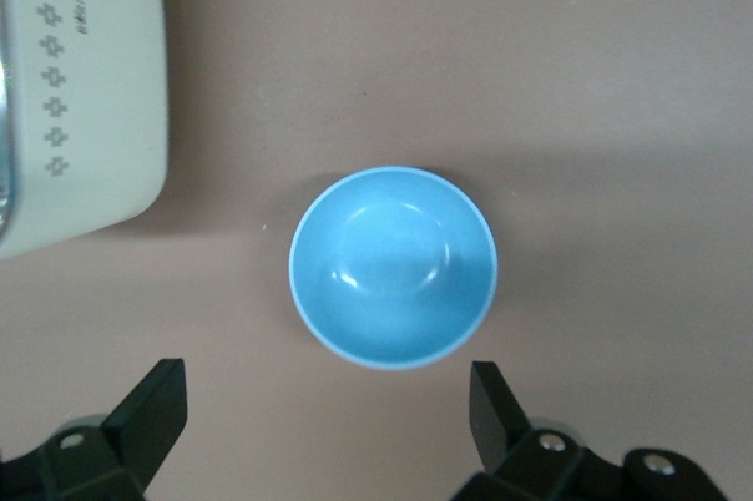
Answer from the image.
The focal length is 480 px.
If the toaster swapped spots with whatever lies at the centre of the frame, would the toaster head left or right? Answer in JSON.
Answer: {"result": "right"}
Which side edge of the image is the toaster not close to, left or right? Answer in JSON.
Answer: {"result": "right"}
